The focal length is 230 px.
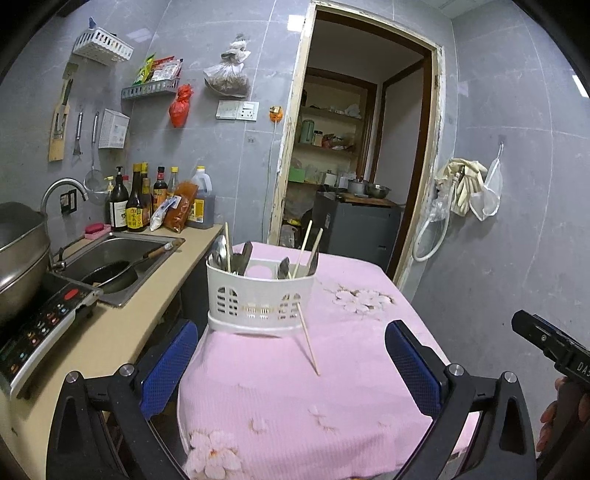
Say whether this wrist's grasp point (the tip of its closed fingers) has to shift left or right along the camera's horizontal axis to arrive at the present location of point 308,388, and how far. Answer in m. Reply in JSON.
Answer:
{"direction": "right", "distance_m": 0.027}

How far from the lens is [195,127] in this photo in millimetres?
792

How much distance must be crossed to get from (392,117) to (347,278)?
1.692 meters

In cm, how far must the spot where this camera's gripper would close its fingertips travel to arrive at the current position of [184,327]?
6.1

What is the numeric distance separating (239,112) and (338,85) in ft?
5.522

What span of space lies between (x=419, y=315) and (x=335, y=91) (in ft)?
7.216

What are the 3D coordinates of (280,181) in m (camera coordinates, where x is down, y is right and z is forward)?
(-0.324, -0.046, 0.929)

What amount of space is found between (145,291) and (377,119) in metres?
2.295

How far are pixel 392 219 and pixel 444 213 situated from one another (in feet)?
1.896

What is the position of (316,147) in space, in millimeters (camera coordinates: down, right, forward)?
(-1089, 250, 2055)

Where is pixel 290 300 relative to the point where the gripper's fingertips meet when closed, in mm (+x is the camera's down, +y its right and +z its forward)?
(38, -1, 253)

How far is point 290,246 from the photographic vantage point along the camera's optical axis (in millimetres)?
1955

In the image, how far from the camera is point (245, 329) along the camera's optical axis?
39.1cm

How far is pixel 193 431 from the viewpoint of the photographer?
0.646ft

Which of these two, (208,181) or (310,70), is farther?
(310,70)

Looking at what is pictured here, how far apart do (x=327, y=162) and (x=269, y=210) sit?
4.930 feet

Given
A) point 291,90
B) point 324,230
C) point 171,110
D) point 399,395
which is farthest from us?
point 324,230

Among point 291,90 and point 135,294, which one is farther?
point 291,90

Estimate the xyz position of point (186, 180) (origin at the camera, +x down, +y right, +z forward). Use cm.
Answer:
(-33.8, -45.8, 88.0)

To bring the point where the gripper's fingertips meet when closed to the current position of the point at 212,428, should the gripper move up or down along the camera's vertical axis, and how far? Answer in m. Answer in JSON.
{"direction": "down", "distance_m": 0.172}

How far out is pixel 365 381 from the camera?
0.318 metres

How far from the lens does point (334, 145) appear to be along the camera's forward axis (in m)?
2.052

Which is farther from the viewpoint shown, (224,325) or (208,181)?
(208,181)

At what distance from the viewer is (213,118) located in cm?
78.5

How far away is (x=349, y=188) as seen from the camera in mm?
1655

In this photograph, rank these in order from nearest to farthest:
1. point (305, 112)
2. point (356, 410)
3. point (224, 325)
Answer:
point (356, 410)
point (224, 325)
point (305, 112)

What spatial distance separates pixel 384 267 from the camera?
1.572 m
